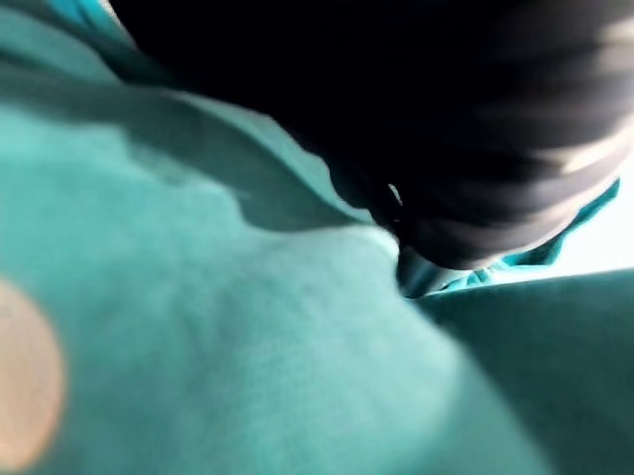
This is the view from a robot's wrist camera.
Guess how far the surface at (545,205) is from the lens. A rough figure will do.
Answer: 7 cm
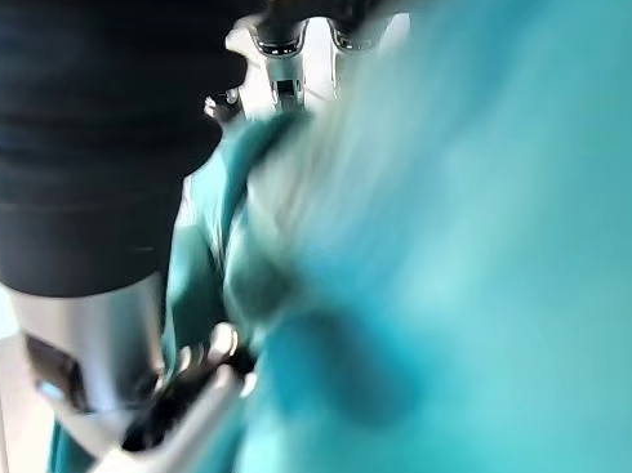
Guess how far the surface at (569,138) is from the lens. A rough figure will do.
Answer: 6 cm
